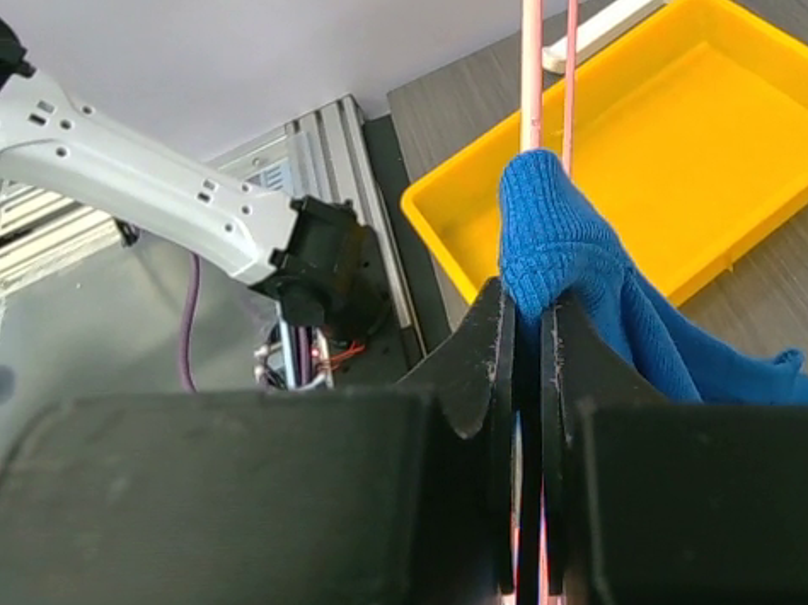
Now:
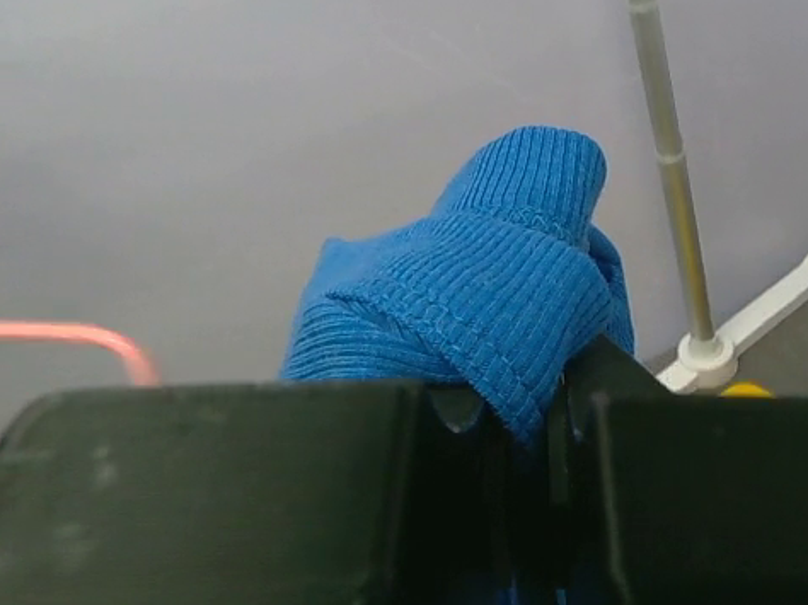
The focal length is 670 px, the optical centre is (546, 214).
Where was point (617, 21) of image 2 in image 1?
out of view
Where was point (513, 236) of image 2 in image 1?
moved
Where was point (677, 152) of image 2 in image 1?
out of view
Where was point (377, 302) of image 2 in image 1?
moved
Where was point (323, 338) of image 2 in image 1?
moved
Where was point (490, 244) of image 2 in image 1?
moved
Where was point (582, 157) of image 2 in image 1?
moved
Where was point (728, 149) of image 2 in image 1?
out of view
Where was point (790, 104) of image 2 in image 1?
out of view
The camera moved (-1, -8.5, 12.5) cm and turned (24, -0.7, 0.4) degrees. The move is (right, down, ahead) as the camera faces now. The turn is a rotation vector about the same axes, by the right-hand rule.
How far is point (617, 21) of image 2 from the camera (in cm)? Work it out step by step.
Same point in image 1: out of view, so can't triangulate
Depth: about 57.4 cm
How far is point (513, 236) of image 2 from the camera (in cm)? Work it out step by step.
Same point in image 1: it moved, so can't triangulate
Depth: about 9.5 cm
